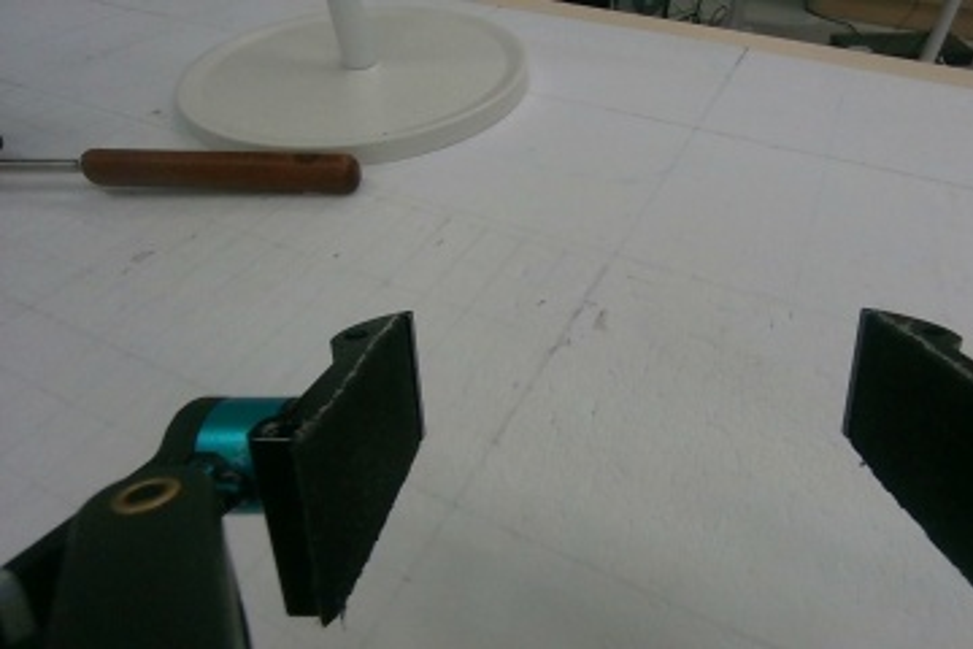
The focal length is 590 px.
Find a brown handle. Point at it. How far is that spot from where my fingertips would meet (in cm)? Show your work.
Where the fingertips would meet: at (619, 358), depth ≈ 11.2 cm
Brown handle: at (117, 169), depth ≈ 27.1 cm
Forward = object depth - fingertip depth = 27.1 - 11.2 = 15.9 cm
Right of the fingertips ≈ -22.0 cm
Down from the fingertips ≈ -7.8 cm
Straight-line distance = √(forward² + right² + down²) = √(15.9² + (-22.0)² + (-7.8)²) = 28.2 cm
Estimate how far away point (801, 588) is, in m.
0.156
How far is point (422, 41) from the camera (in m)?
0.389
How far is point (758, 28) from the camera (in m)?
2.176
